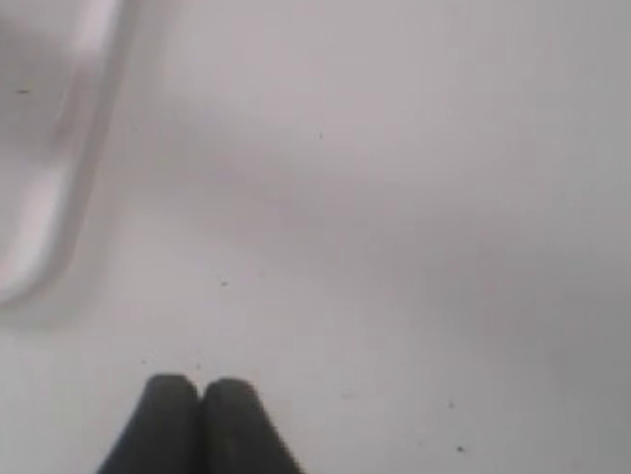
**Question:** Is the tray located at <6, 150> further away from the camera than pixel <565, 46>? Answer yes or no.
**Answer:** No.

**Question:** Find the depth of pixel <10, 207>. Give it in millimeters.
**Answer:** 406 millimeters.

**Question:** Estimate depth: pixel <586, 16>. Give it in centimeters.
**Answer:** 57.1 centimeters.

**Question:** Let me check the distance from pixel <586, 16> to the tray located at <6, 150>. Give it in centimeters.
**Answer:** 34.9 centimeters.

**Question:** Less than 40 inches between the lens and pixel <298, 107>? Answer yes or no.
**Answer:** Yes.

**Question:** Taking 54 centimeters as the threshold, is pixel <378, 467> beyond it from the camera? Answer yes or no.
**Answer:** No.

